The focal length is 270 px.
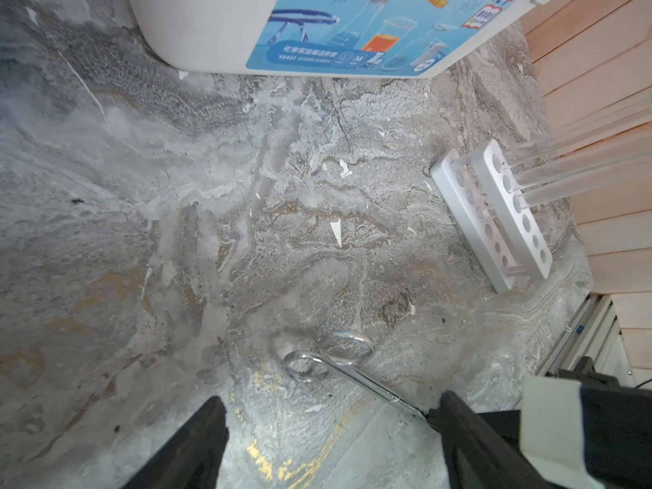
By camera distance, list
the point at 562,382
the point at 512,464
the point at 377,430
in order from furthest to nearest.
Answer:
the point at 377,430 → the point at 562,382 → the point at 512,464

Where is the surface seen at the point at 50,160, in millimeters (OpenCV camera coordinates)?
(-123, -35, 126)

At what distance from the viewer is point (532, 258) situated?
0.264 meters

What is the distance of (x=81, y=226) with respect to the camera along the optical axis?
5.00 inches

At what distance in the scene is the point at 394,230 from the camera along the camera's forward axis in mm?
236

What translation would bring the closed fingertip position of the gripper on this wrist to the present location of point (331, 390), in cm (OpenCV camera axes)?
(0.3, 3.7, 8.6)

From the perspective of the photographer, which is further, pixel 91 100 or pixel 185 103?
pixel 185 103

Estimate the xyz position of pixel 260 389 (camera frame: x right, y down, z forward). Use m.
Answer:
(-0.037, 0.077, 0.155)

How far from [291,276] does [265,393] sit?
66 millimetres

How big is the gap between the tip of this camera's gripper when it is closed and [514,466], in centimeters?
5.3

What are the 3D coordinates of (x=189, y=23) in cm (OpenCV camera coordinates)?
(-6.2, -9.4, 12.9)

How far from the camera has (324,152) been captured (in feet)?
0.687

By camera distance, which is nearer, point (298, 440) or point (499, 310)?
point (298, 440)

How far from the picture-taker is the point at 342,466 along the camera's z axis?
0.569 ft

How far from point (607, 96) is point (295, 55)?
0.636 m

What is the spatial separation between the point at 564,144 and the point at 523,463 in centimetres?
70.0

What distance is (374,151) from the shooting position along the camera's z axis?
23.9 cm

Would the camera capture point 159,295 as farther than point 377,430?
No

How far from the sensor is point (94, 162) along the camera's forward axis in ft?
0.439

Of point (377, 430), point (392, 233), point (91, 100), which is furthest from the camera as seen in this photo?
point (392, 233)

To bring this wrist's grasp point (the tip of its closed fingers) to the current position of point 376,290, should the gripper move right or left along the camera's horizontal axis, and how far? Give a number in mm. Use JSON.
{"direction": "right", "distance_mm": 39}

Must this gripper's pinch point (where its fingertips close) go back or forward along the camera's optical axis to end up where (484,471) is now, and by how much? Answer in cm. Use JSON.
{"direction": "back", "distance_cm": 2.8}

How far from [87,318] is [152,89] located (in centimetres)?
11.4

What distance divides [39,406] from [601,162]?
0.350 meters

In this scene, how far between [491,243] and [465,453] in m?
0.270

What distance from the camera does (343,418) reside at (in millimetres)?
179

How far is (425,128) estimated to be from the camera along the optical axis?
28.6cm
